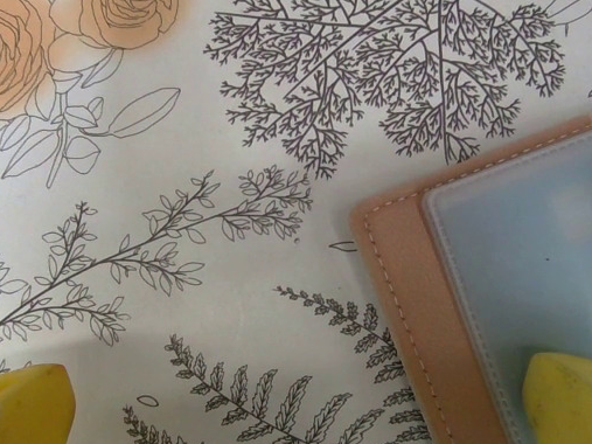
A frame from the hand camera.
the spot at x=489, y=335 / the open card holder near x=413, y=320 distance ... 1.7 centimetres
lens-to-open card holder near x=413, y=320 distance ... 10.5 centimetres
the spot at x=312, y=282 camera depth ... 10.8 centimetres
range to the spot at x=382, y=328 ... 10.6 centimetres
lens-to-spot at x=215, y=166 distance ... 11.1 centimetres
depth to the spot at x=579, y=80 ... 10.8 centimetres
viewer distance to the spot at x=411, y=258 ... 10.6 centimetres
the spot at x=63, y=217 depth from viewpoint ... 11.3 centimetres
